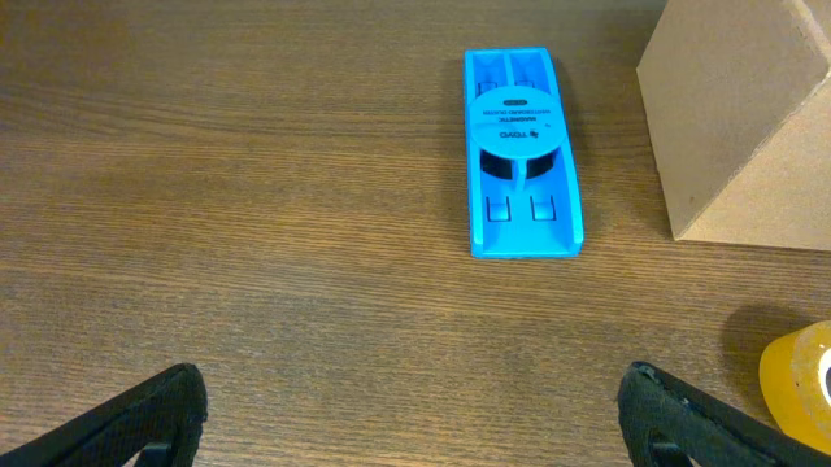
The box at pixel (734, 66): nearer than 80 millimeters to the end effector's fingertips? Yes or no?
No
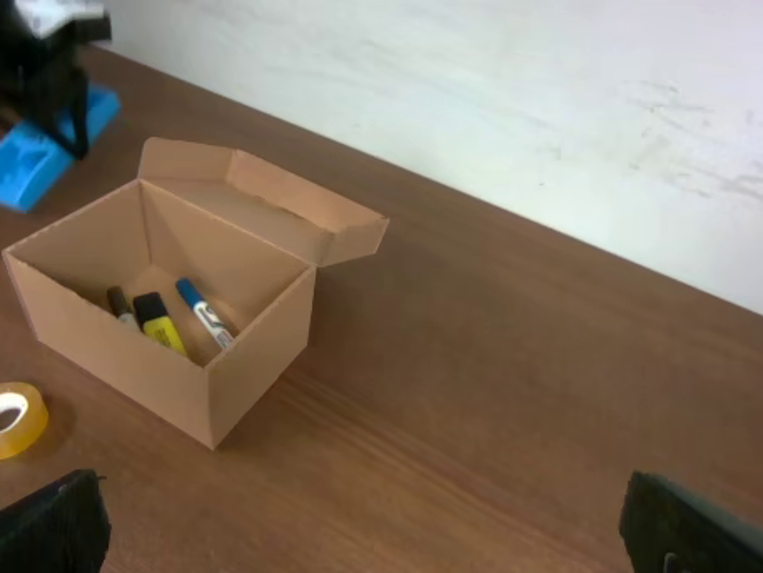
The blue-capped marker at pixel (194, 299): nearer than 300 millimeters to the end effector's fingertips? Yes or no?
No
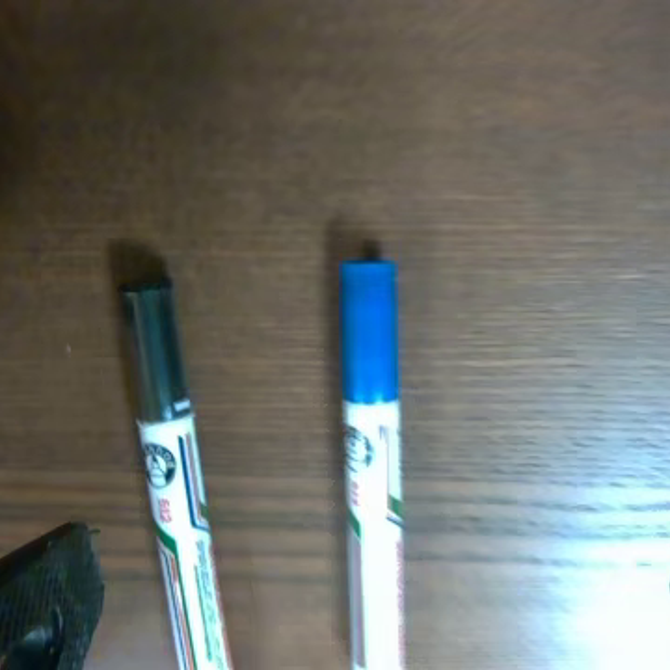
The blue-capped marker at pixel (367, 276): nearer than 60 millimeters to the end effector's fingertips? Yes or no?
No
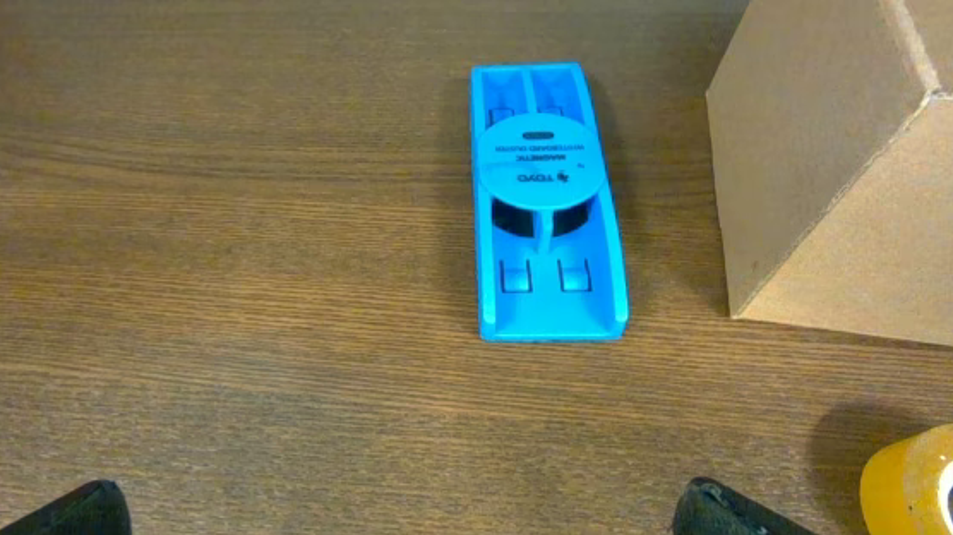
The box at pixel (830, 100): nearer than 300 millimeters to the end effector's fingertips? Yes or no?
Yes
